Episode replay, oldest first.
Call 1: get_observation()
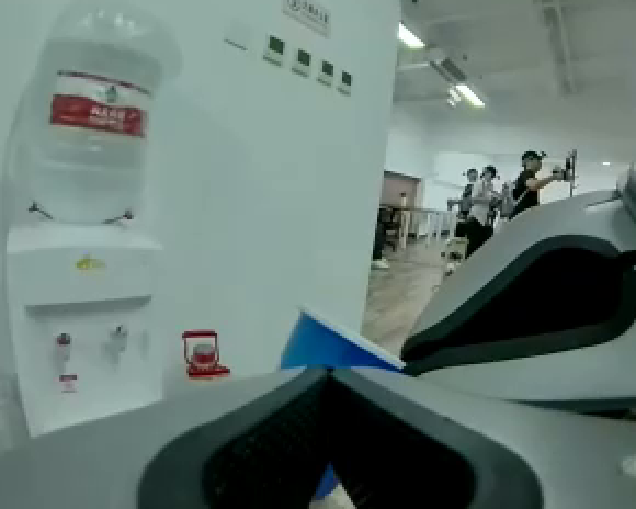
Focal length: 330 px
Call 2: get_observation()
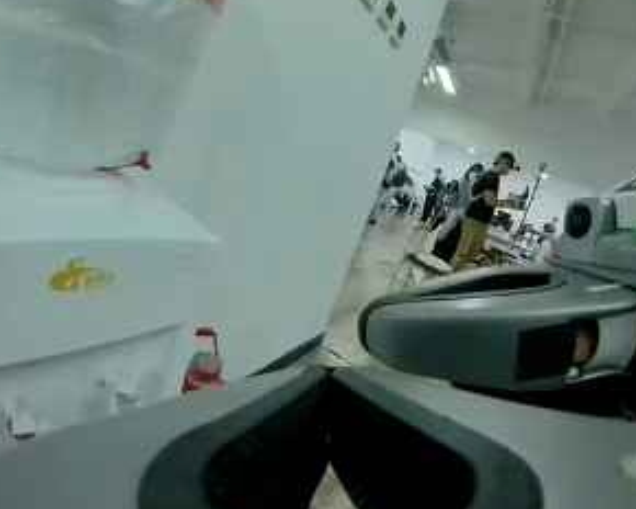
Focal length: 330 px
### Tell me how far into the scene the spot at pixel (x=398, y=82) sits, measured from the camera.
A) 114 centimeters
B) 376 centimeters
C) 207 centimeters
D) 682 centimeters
A) 114 centimeters

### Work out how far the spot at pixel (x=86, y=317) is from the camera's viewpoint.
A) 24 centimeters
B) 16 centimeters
A) 24 centimeters

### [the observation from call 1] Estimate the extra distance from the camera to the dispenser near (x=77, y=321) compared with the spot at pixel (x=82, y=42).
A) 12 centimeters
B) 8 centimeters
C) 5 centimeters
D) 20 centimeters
A) 12 centimeters

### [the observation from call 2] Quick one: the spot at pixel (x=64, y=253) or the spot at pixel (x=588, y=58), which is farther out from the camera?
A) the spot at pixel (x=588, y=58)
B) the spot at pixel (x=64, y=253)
A) the spot at pixel (x=588, y=58)

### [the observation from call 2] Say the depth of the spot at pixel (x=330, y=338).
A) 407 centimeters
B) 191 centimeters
B) 191 centimeters

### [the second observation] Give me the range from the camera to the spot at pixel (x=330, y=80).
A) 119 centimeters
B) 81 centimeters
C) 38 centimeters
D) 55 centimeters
B) 81 centimeters

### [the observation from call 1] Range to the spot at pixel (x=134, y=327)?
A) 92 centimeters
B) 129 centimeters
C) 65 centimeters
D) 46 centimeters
C) 65 centimeters

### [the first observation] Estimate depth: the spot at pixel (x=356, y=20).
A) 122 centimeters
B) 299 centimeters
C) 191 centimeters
A) 122 centimeters

